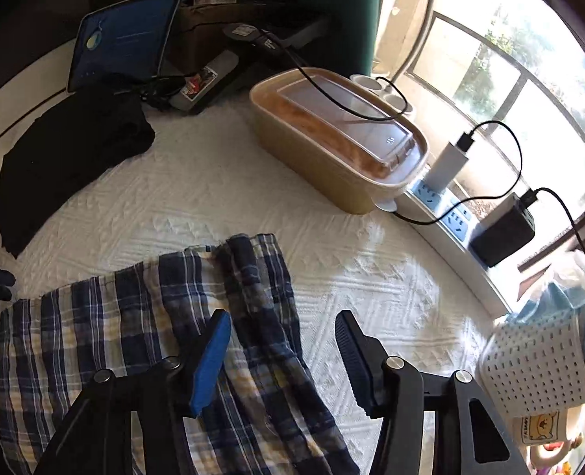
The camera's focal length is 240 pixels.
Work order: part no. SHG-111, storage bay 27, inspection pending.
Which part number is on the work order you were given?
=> The part number on the work order is SHG-111.
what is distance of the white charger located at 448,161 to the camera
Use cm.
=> 19.8 cm
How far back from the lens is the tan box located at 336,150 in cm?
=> 17.8 cm
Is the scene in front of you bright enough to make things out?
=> Yes, the scene is well lit, and the area by the window on the right is very bright.
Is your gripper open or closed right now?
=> My gripper is open, with a gap between its black fingers.
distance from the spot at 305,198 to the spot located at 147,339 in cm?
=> 17.0 cm
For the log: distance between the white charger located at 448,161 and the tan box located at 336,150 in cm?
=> 12.3 cm
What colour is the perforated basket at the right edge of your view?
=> The perforated basket is white.
